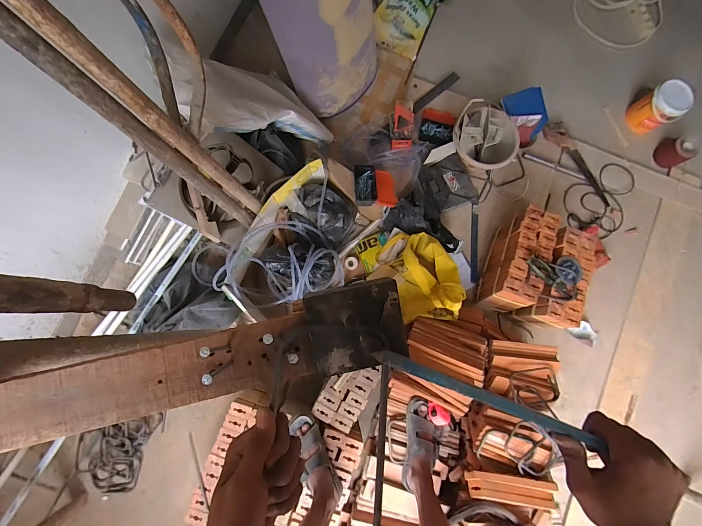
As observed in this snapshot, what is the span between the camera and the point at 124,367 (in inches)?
11.28

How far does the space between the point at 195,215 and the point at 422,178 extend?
0.867 metres

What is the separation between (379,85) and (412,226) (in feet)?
2.189

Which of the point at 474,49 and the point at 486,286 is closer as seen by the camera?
the point at 486,286

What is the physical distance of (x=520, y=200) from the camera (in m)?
1.358

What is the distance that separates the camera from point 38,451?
1.082m

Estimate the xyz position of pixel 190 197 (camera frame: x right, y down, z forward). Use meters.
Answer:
(-0.541, -0.222, 1.073)

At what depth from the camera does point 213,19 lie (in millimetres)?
1199

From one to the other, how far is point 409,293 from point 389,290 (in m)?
0.874

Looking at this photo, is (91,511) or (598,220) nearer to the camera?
(91,511)

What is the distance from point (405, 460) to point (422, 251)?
0.695 metres

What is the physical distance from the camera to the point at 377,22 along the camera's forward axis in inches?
57.00

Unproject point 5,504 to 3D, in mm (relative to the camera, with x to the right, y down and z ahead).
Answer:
(-1129, 789, 1038)

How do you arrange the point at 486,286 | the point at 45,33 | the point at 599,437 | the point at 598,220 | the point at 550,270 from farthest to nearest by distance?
the point at 598,220
the point at 486,286
the point at 550,270
the point at 45,33
the point at 599,437

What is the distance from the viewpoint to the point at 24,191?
0.850m

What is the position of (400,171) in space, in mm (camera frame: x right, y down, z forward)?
(209, -384, 1339)

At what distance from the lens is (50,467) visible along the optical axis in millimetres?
1057

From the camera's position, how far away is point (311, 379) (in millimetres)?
1251

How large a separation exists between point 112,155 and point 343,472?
1230mm

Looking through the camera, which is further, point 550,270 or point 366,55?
point 366,55

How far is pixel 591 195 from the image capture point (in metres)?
1.382

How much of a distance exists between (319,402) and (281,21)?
122.5 centimetres

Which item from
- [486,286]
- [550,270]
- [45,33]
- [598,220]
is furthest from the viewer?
[598,220]
